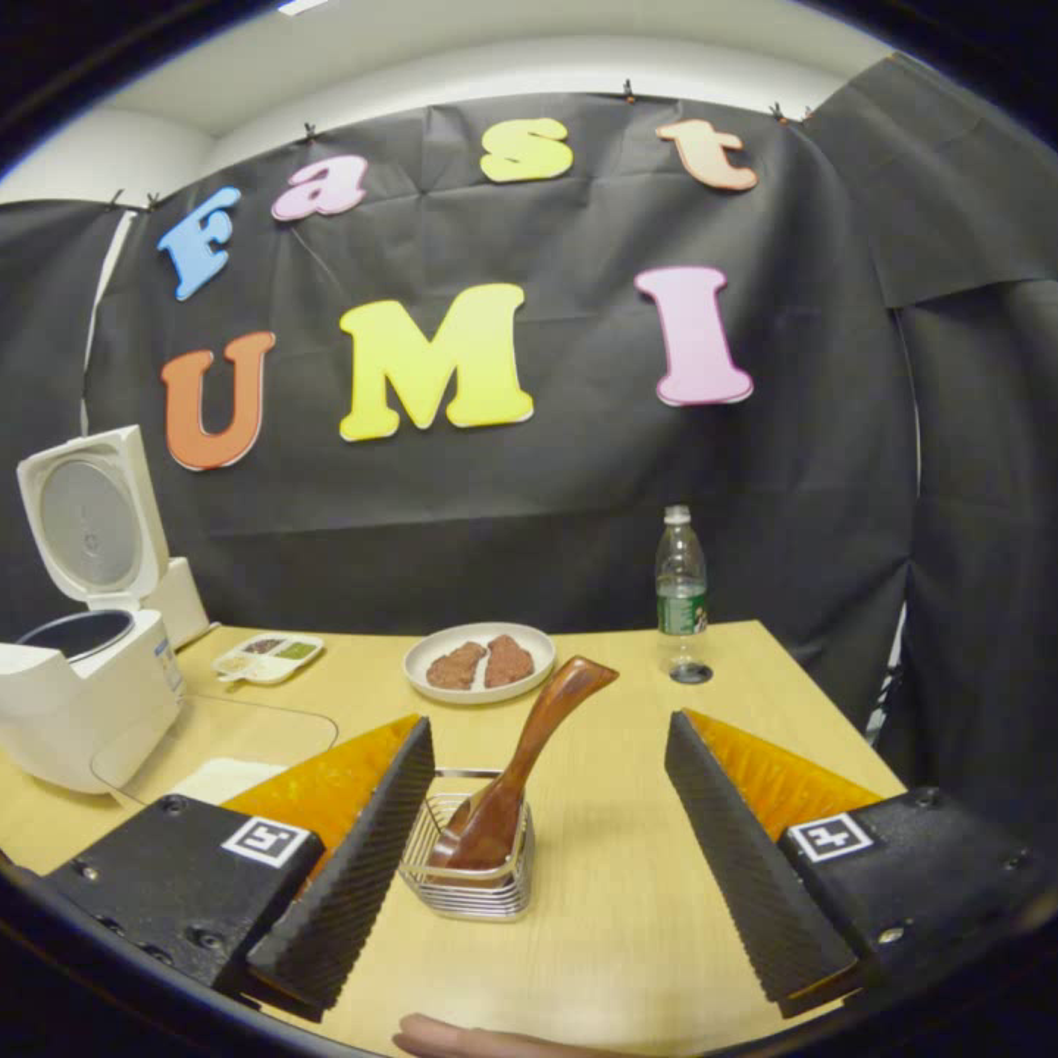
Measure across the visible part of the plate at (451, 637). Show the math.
Physical span: about 19.9 cm
Edge pixels: (404, 674), (554, 652)
Span in pixels = sqrt((554 - 404)^2 + (674 - 652)^2) = 152 px
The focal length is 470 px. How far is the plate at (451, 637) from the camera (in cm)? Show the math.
Depth = focal length * physical span / span in pixels = 470 * 19.9 / 152 = 61.5 cm
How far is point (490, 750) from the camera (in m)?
0.409
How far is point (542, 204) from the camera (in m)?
0.673
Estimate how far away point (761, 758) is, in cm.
10.4
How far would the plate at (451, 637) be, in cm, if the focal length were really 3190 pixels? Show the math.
Depth = focal length * physical span / span in pixels = 3190 * 19.9 / 152 = 417.6 cm
